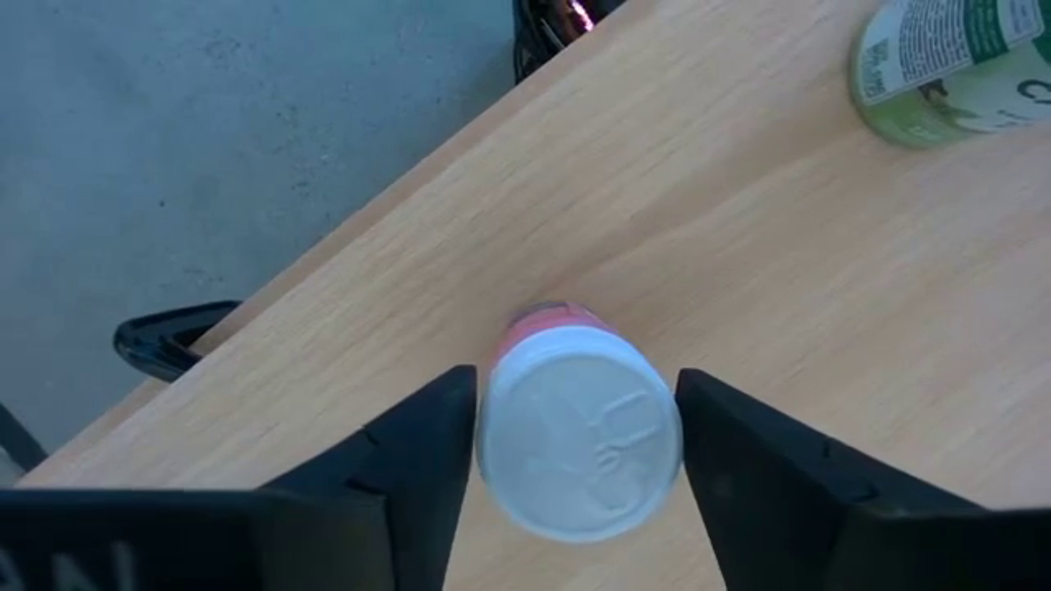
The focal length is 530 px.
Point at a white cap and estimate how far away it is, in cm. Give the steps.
Position in the image: (578, 427)
Edges: (579, 325), (579, 542)
Size in the image = 542 - 325 = 217 px
Physical size ≈ 4.0 cm
Distance from the camera = focal length · physical size / size in the image = 530 · 4.0 / 217 = 9.8 cm
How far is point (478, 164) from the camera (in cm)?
16.5
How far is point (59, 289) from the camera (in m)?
1.02
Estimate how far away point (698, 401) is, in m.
0.09
